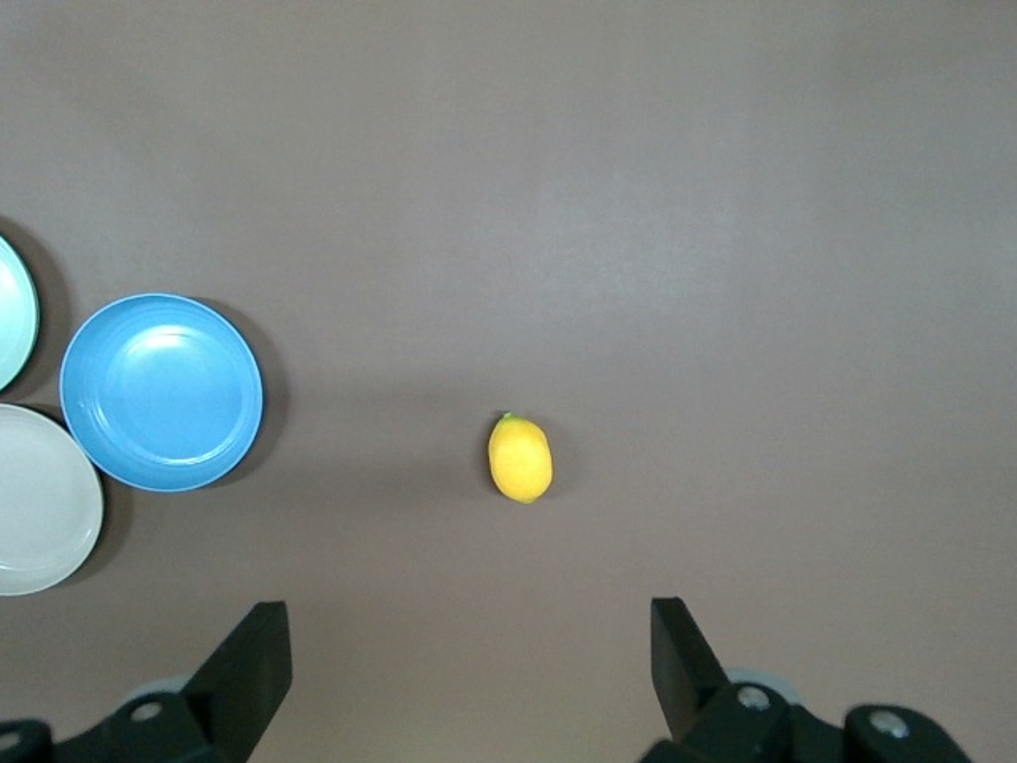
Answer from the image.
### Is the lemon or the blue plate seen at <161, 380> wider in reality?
the blue plate

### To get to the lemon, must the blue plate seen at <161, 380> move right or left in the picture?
right

